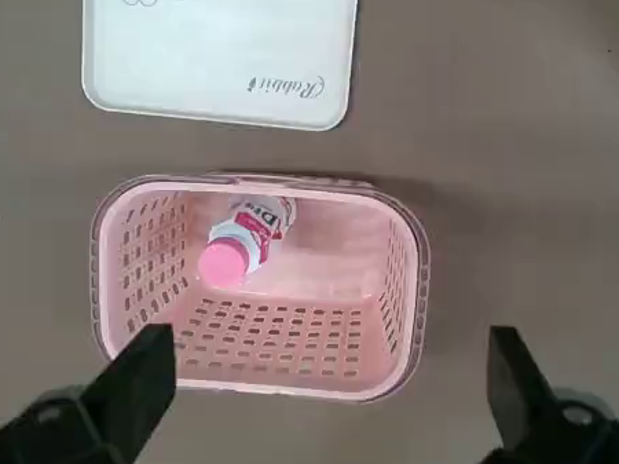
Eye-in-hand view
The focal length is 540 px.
Input: Should you shift left or right to be lined up with the bottle seen at (257, 220)?
[1] right [2] left
Output: [2] left
Input: Distance the end effector must still advance to draw level with the bottle seen at (257, 220)?
[1] 13.2 in [2] 7.7 in
Output: [1] 13.2 in
